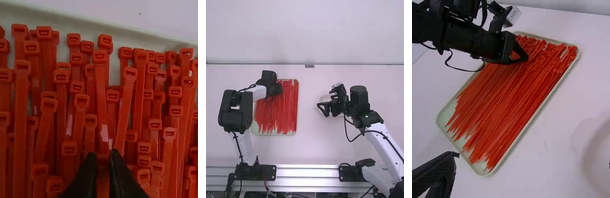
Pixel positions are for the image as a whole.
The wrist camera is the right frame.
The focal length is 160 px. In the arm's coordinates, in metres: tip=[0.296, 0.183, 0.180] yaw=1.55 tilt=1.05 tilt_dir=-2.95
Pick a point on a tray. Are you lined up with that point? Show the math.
Tray: at (442, 119)
Spot straight below the gripper: (579, 187)
Error right in the picture ≈ -0.353 m
Error up in the picture ≈ 0.178 m
Picture right, in the arm's axes = (cos(yaw), sin(yaw)) = (cos(1.55), sin(1.55)) = (0.021, 1.000)
Picture up, in the arm's axes = (-sin(yaw), cos(yaw)) = (-1.000, 0.021)
Move = error right * picture right + error up * picture up = -0.353 * (0.021, 1.000) + 0.178 * (-1.000, 0.021) = (-0.185, -0.349) m
Target = tip + move = (0.296, 0.183) + (-0.185, -0.349) = (0.111, -0.166) m
Length of the move = sqrt((-0.185)^2 + (-0.349)^2) = 0.395 m
Lined up (within 0.02 m)? 0.395 >= 0.02, so no
